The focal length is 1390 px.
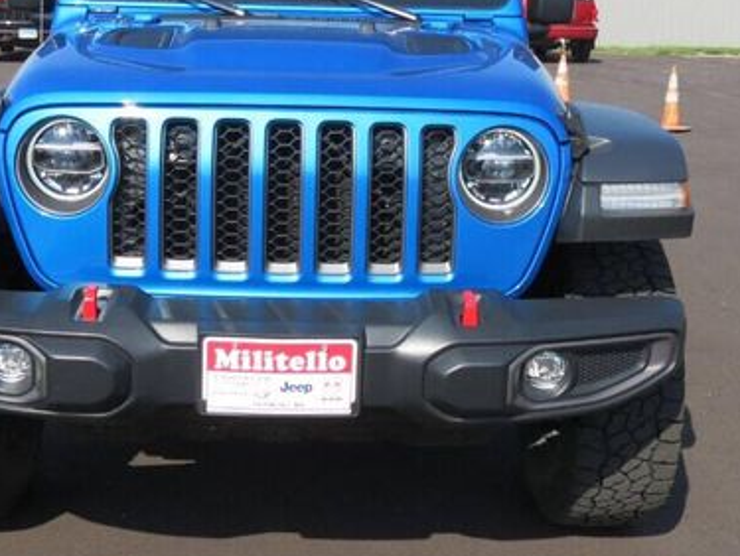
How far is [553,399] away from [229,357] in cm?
77

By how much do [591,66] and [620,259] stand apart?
25.1 metres

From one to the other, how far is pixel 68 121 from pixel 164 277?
1.49 feet

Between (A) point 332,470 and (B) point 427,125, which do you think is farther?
(A) point 332,470

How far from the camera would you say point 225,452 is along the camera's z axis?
4.57m

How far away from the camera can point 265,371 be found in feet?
10.5

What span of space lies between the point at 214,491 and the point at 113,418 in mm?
1046

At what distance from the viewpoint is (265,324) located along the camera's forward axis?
10.5 ft

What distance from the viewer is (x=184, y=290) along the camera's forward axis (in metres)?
3.43

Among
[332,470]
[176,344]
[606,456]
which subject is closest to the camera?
[176,344]

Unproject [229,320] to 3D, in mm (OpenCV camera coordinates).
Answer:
(-321, 96, 3204)

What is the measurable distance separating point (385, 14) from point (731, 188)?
23.2 ft

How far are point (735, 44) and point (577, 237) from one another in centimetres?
3985

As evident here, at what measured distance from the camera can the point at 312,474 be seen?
4.44m

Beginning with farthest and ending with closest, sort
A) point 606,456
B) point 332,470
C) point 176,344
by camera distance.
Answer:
point 332,470, point 606,456, point 176,344

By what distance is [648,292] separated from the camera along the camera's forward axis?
3739mm

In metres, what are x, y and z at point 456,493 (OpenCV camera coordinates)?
(0.26, 0.65, 4.31)

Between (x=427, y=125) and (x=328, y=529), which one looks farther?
(x=328, y=529)

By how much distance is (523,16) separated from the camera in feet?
16.2

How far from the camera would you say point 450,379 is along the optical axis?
10.5 ft

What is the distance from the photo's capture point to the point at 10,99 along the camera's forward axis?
3.51m

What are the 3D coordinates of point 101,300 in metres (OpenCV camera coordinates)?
(-0.63, 0.05, 3.26)

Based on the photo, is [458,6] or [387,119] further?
[458,6]
